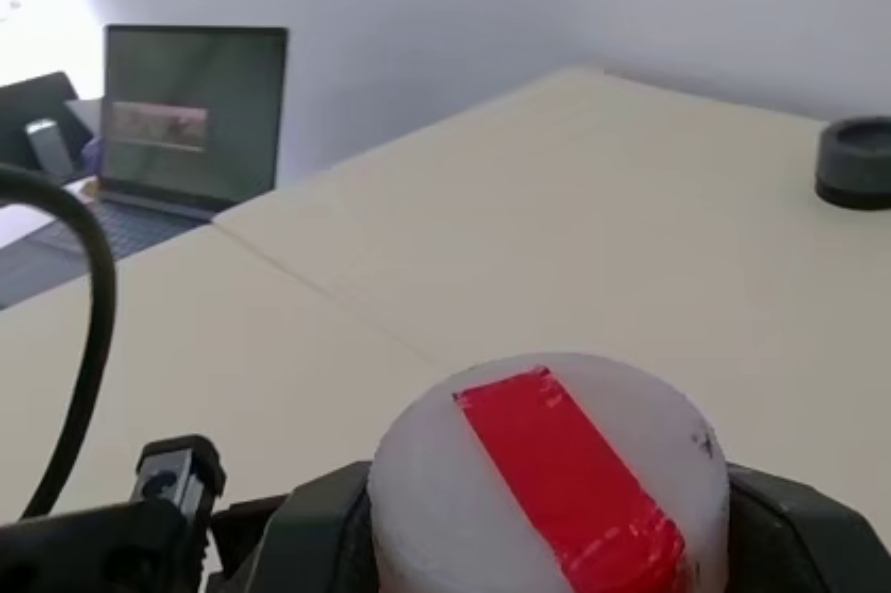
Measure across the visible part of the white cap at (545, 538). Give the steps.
Actual size ≈ 3.4 cm
Edges: (378, 550), (726, 527)
Apparent size = sqrt((726 - 378)^2 + (550 - 527)^2) = 349 px
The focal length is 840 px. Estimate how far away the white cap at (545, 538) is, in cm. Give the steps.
Depth = focal length * actual size / apparent size = 840 * 3.4 / 349 = 8.2 cm
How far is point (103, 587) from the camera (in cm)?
11.1
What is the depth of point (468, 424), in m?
0.093
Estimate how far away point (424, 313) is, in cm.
47.5
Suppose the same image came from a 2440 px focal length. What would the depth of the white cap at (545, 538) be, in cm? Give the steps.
Depth = focal length * actual size / apparent size = 2440 * 3.4 / 349 = 23.8 cm
